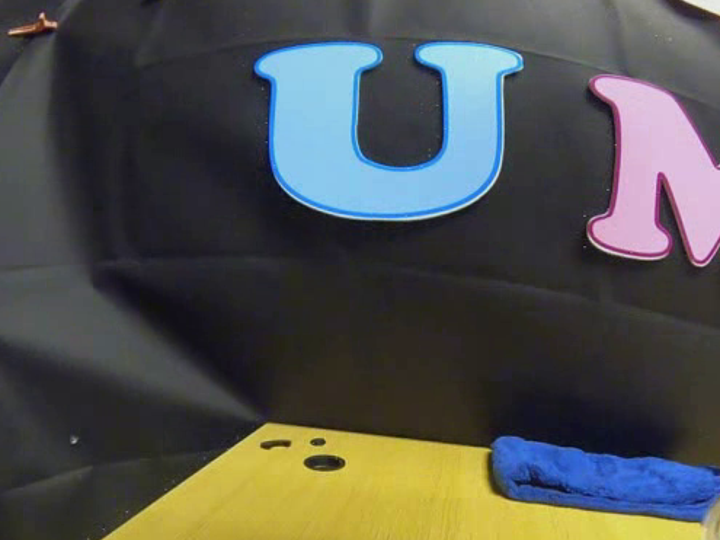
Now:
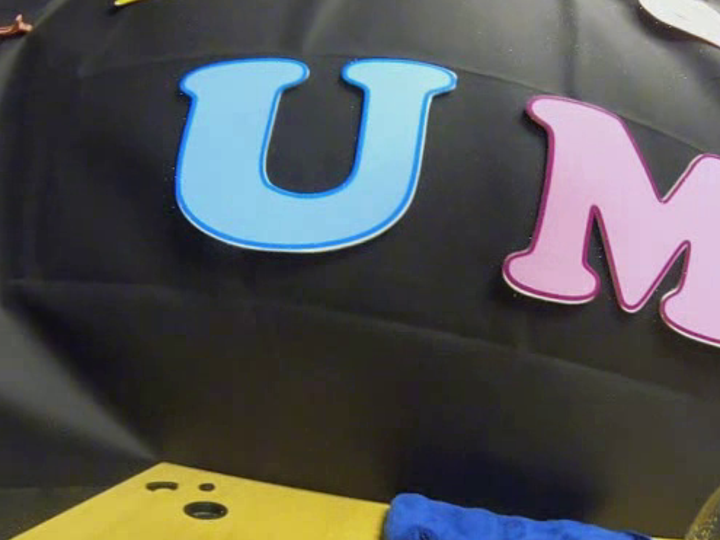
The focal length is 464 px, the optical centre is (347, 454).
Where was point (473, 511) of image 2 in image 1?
[568, 450]
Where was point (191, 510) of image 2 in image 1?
[310, 463]
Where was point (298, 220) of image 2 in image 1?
[397, 191]
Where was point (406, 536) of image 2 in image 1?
[516, 473]
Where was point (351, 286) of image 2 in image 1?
[449, 250]
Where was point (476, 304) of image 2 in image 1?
[562, 262]
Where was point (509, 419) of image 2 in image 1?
[598, 367]
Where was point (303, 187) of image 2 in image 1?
[397, 160]
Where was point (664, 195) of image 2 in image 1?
[719, 162]
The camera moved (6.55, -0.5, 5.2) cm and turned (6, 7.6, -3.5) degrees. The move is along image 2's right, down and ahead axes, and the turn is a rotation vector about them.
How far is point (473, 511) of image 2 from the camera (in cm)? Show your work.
Match in image 1: (568, 450)
Lens distortion: too large to triangulate
Estimated depth: about 58.6 cm
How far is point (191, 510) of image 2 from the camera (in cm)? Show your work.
Match in image 1: (310, 463)
Lens distortion: too large to triangulate
Estimated depth: about 54.6 cm
